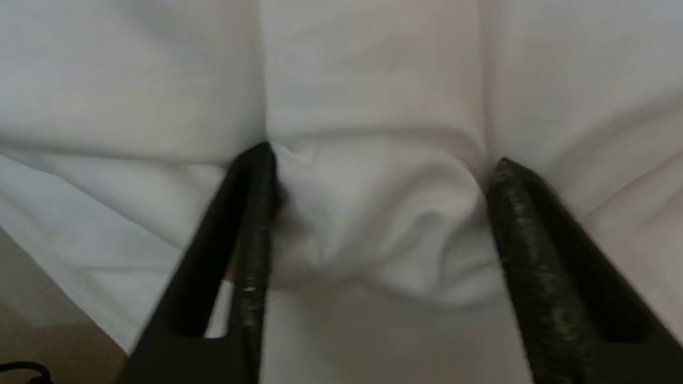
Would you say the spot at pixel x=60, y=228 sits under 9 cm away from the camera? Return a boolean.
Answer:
false
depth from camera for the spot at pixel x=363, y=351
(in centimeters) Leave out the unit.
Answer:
12.8
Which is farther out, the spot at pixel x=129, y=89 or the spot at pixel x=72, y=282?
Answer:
spot at pixel x=72, y=282
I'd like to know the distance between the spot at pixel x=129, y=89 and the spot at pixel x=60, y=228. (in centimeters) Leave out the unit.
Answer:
4.4
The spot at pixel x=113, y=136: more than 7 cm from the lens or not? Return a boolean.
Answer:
true
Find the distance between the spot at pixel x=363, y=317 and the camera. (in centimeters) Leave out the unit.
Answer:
12.6
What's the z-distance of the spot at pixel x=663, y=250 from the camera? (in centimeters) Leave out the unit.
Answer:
12.0
